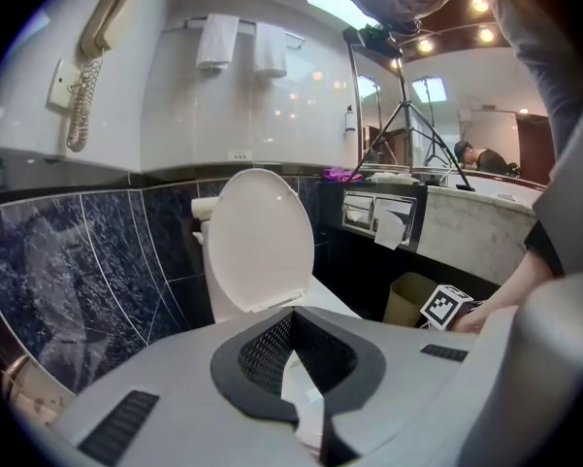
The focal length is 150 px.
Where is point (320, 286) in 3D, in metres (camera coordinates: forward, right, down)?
(0.579, 0.120, 0.221)

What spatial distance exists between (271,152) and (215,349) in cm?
70.6

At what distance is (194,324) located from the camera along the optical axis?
651mm

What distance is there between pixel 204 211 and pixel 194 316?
0.590 meters

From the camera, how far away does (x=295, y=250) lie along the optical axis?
0.517 metres

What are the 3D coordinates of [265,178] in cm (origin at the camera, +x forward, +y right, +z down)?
(45.6, -8.5, -18.0)

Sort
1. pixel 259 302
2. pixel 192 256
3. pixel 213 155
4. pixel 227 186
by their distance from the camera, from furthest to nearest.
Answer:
pixel 192 256, pixel 213 155, pixel 259 302, pixel 227 186

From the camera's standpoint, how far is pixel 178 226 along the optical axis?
0.513 meters

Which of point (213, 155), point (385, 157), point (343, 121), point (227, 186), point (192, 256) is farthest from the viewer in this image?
point (385, 157)

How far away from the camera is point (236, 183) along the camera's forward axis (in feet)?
1.358

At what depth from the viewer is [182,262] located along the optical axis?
0.555m

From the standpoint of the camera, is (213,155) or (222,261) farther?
(213,155)

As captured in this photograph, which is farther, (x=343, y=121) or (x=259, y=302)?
(x=343, y=121)

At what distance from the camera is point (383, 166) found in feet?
2.744

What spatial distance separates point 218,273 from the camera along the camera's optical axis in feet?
1.291

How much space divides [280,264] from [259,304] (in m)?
0.152

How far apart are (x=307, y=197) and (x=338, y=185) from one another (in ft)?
0.588

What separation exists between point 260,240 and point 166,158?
48.8 centimetres

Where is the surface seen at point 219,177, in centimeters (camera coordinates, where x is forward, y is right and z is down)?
(54.3, -29.3, -23.0)

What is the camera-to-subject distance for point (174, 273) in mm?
545

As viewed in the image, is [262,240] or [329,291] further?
[329,291]

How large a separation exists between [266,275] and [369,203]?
1.554 ft

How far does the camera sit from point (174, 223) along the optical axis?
19.73 inches
